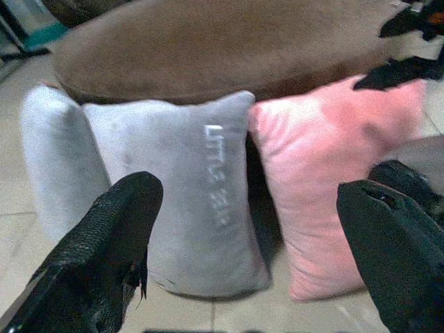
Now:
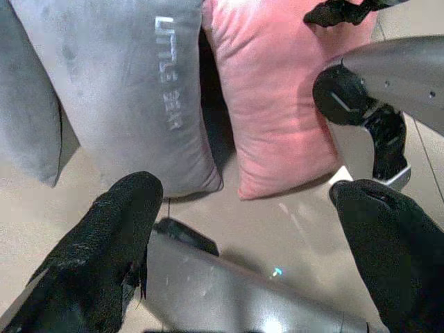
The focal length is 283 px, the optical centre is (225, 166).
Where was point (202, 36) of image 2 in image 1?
[249, 139]
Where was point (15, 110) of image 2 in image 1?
[77, 206]
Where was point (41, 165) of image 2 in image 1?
hidden
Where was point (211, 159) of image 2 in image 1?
[259, 257]
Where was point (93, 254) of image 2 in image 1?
on the gripper
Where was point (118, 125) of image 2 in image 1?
[167, 223]
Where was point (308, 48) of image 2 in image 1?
[355, 143]
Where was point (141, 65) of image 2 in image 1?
[191, 168]
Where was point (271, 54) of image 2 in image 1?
[317, 151]
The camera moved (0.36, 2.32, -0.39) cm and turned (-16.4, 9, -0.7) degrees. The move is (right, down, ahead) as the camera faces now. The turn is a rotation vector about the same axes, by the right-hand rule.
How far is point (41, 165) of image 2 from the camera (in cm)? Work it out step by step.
In image 1: hidden, so can't triangulate
Depth by eye ≈ 61.8 cm
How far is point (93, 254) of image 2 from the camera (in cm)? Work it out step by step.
In image 1: it moves with the camera, so can't triangulate
Depth by eye ≈ 6.0 cm
